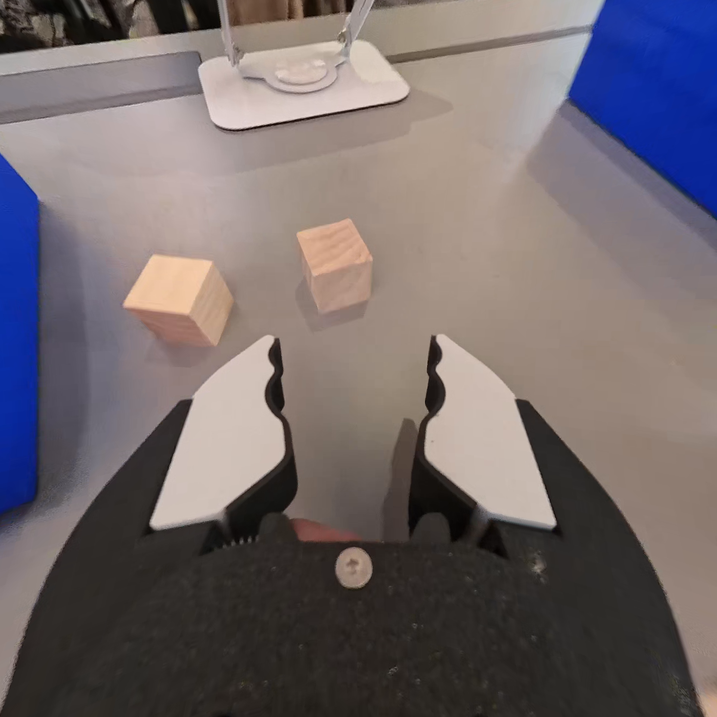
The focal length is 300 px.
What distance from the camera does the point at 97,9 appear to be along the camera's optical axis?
209.8 cm

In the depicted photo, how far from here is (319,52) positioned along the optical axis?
38.3cm

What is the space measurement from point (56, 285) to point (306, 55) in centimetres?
39.5

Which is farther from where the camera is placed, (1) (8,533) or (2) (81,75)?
(2) (81,75)

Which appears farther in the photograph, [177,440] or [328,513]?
[328,513]

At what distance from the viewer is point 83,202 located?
0.861ft

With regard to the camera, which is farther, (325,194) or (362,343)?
(325,194)

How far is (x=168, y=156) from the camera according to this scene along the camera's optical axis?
293 mm

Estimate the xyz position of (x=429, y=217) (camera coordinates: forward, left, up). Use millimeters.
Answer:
(258, -61, 121)

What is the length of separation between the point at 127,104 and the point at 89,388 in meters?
0.351

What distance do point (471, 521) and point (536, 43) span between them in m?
0.632

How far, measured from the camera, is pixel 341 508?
0.157 meters

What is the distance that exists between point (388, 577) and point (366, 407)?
0.134m

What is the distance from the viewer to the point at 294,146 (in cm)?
30.3

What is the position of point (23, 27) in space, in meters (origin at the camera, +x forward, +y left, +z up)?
(1.829, 2.036, 2.013)

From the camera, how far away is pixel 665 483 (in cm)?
16.3

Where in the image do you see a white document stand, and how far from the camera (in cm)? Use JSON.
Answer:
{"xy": [302, 83], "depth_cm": 34.1}

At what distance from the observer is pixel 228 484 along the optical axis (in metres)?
0.066
